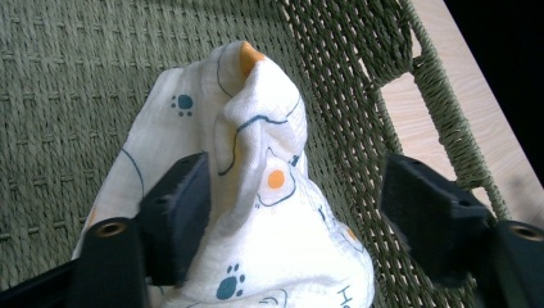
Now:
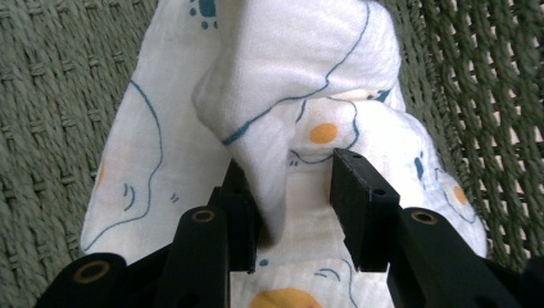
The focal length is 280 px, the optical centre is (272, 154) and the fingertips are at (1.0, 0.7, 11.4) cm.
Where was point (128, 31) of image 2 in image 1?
[122, 115]
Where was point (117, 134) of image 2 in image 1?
[108, 187]
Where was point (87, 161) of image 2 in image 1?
[78, 208]
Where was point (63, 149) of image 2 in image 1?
[58, 199]
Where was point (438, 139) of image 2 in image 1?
[340, 200]
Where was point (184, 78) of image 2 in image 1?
[163, 149]
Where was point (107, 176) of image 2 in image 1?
[96, 219]
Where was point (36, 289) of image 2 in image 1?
out of view
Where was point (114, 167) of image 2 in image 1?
[103, 212]
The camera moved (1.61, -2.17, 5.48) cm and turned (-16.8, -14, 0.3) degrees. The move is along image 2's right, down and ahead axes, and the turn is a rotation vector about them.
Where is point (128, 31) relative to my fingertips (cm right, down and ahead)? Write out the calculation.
Match in image 1: (122, 115)
Lens distortion: small
Corrected for the turn = (122, 115) rotated by (16.8, 14, -0.3) degrees = (193, 34)
Disparity in x = 193 - 128 = 65 px
Pixels from centre = 193 - 272 = -79 px
Depth = (focal length * move right - pixels from centre * move ahead) / disparity = (280 * 1.61 - (-79) * 5.48) / 65 = (450.8 - (-432.92)) / 65 = 883.72 / 65 = 13.6 cm
Right of the camera = (x - centre x) * depth / focal length = (128 - 272) * 13.6 / 280 = -7.0 cm
Down from the camera = (y - centre y) * depth / focal length = (31 - 154) * 13.6 / 280 = -6.0 cm
Offset = (right, down, depth) - fingertips = (-7.0, -6.0, 13.6) - (1.0, 0.7, 11.4) = (-8.0, -6.7, 2.2) cm
Between the fingers? no
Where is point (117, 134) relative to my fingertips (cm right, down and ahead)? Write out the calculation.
Match in image 1: (108, 187)
Lens distortion: small
Corrected for the turn = (108, 187) rotated by (16.8, 14, -0.3) degrees = (189, 105)
Disparity in x = 189 - 117 = 72 px
Pixels from centre = 189 - 272 = -83 px
Depth = (focal length * move right - pixels from centre * move ahead) / disparity = (280 * 1.61 - (-83) * 5.48) / 72 = (450.8 - (-454.84)) / 72 = 905.64 / 72 = 12.6 cm
Right of the camera = (x - centre x) * depth / focal length = (117 - 272) * 12.6 / 280 = -7.0 cm
Down from the camera = (y - centre y) * depth / focal length = (134 - 154) * 12.6 / 280 = -0.9 cm
Offset = (right, down, depth) - fingertips = (-7.0, -0.9, 12.6) - (1.0, 0.7, 11.4) = (-8.0, -1.6, 1.2) cm
Between the fingers? no
